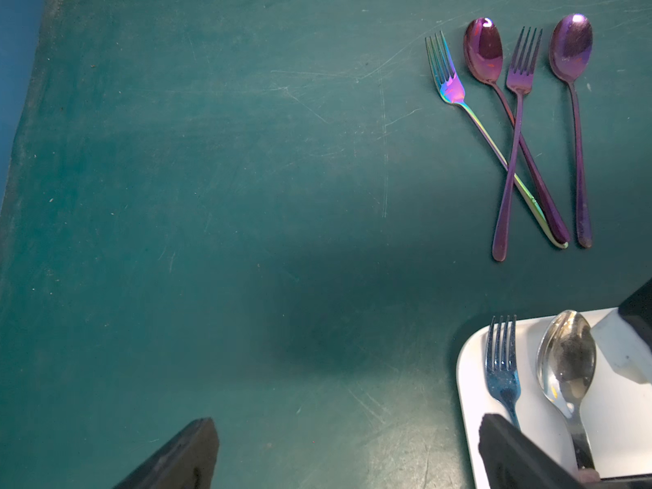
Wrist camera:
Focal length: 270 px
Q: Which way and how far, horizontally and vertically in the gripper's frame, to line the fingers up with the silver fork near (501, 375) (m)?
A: Right by 0.11 metres, down by 0.08 metres
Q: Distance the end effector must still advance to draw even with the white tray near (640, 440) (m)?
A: 0.05 metres
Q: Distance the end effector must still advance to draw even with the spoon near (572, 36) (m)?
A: 0.24 metres
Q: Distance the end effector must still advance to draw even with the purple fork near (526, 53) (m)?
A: 0.25 metres
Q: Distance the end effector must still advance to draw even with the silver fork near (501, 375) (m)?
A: 0.07 metres
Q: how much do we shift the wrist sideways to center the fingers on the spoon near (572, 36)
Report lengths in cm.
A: Right by 20 centimetres
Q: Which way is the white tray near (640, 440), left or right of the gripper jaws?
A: Right
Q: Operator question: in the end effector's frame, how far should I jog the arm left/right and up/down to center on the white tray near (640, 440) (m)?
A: Right by 0.20 metres, down by 0.11 metres
